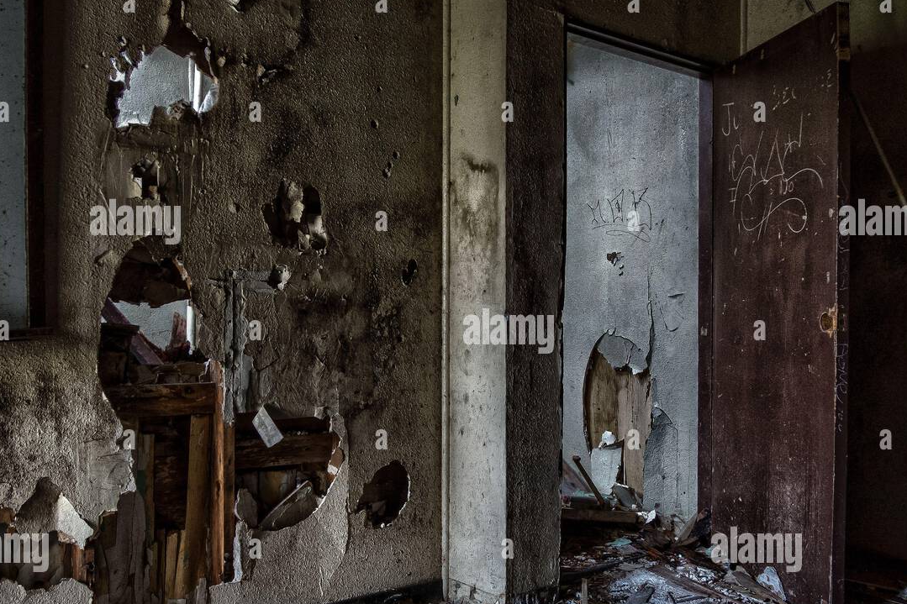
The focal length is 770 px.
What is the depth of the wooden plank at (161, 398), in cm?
269.1
